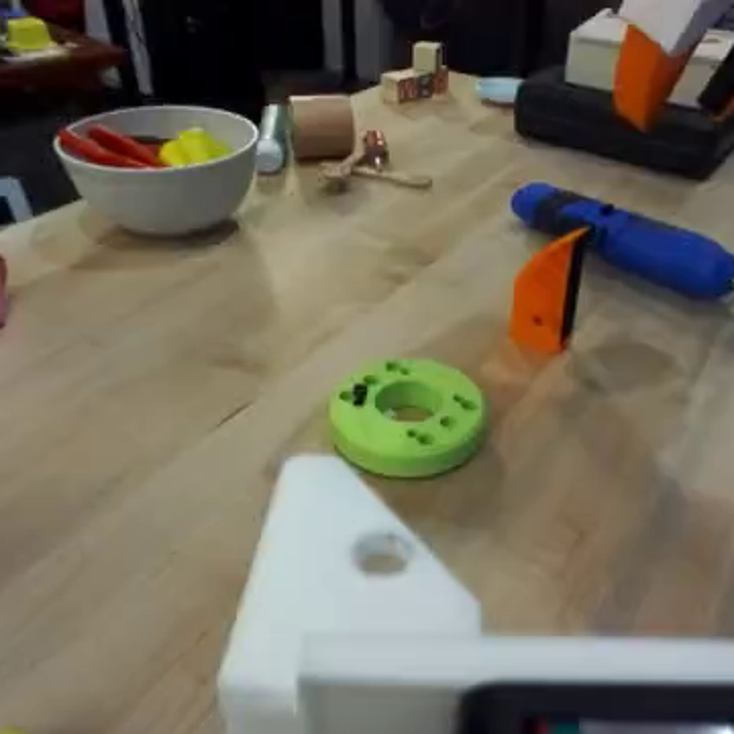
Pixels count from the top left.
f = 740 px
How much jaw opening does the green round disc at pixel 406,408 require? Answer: Around 0.087m.
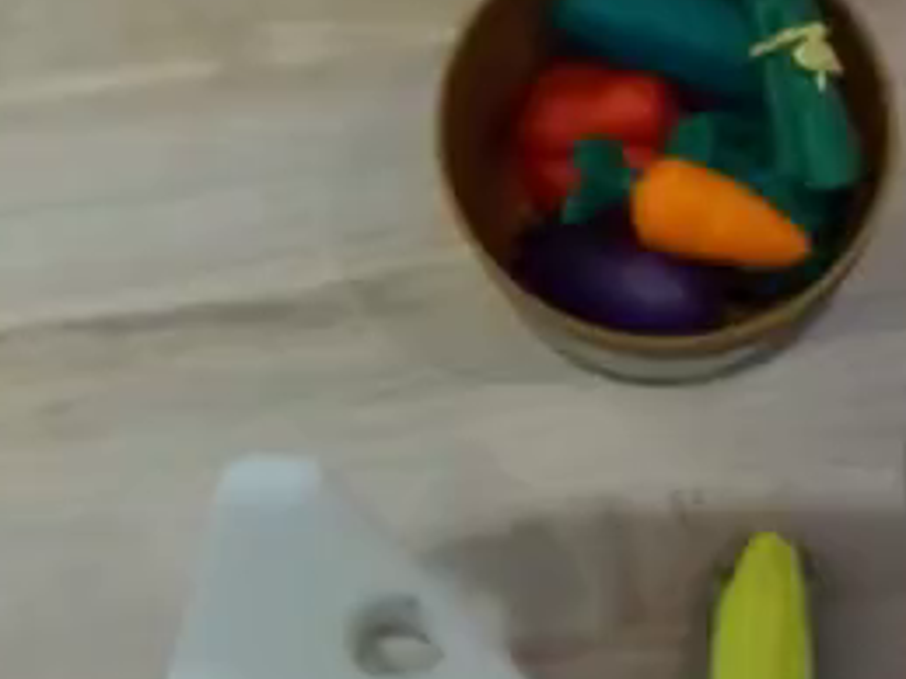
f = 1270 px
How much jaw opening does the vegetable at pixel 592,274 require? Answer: Around 0.028m.
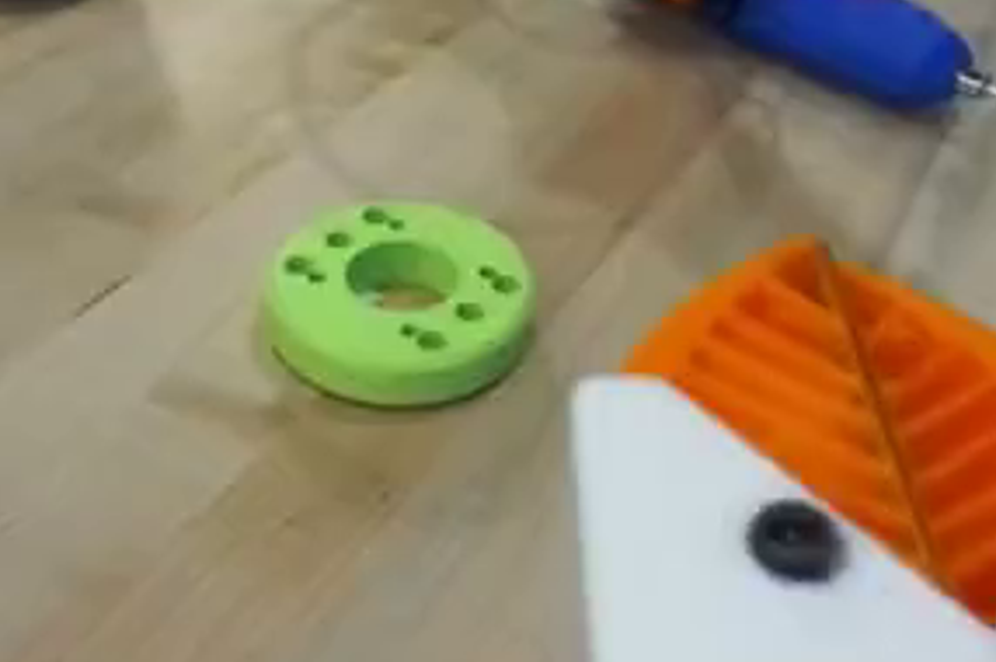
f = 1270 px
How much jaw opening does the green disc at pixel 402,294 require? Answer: Around 0.085m.
